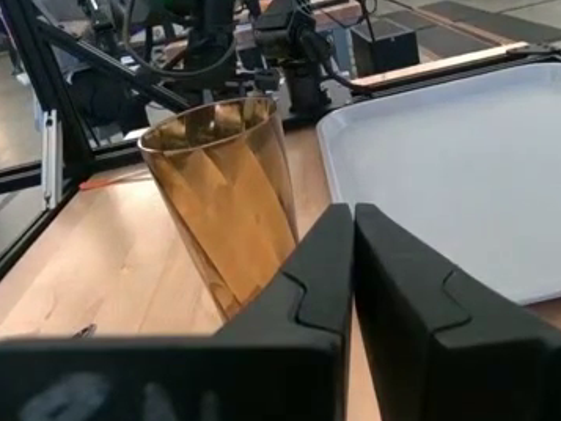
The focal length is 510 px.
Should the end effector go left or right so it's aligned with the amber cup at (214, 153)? Left.
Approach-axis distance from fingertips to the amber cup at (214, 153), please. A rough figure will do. About 0.17 meters.
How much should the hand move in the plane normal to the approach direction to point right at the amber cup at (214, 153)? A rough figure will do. 0.06 meters left and 0.05 meters down.
